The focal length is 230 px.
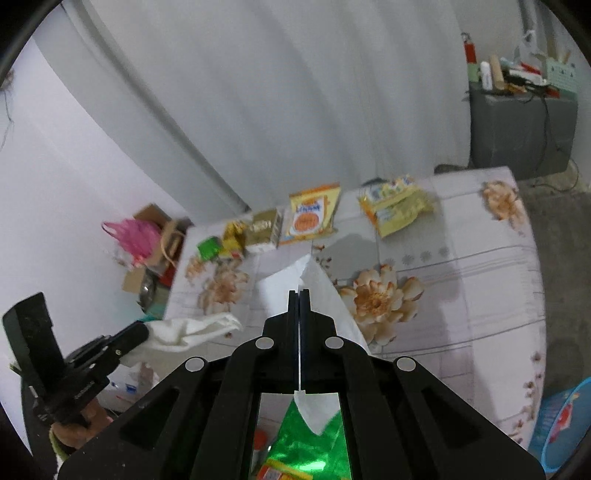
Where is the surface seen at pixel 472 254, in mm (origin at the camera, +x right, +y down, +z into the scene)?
(201, 11, 212)

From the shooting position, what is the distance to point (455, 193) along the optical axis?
0.261m

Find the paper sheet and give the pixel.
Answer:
[321,284]

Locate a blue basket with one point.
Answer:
[557,428]

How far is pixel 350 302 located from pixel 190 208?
3.546 feet

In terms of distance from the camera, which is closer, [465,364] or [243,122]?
[465,364]

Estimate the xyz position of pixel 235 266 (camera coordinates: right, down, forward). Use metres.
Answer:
(-0.121, 0.040, 0.406)

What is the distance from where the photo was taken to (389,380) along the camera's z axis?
0.062m

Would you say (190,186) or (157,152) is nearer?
(157,152)

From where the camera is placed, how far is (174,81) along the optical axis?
2.110ft

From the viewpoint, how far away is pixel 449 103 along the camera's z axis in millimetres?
563

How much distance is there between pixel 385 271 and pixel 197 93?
94.3 centimetres

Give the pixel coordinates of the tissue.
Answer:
(192,330)

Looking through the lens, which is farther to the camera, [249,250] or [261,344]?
[249,250]

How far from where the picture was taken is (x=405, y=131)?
70.4 centimetres

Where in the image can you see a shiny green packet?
[306,443]

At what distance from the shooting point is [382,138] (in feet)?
2.528

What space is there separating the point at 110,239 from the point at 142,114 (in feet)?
2.621

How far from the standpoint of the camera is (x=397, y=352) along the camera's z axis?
8.06 inches

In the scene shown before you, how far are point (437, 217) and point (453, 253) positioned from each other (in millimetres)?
58

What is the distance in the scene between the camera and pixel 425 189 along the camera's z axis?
0.289 meters
